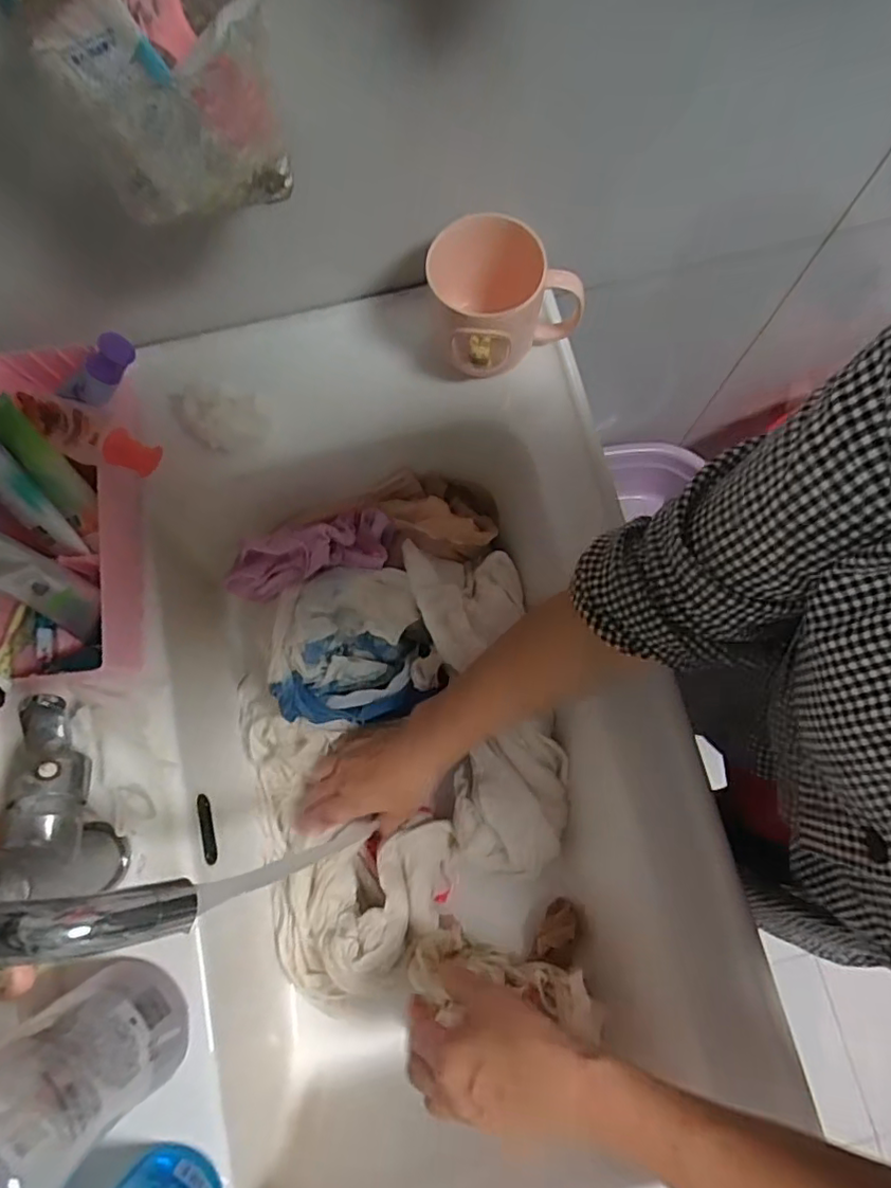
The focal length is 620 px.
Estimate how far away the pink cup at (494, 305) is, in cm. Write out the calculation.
Endpoints: (493, 213), (493, 376)
Physical size ≈ 12.2 cm
Apparent size = 376 − 213 = 163 px
Depth = focal length × physical size ÷ apparent size = 620 × 12.2 ÷ 163 = 46.4 cm
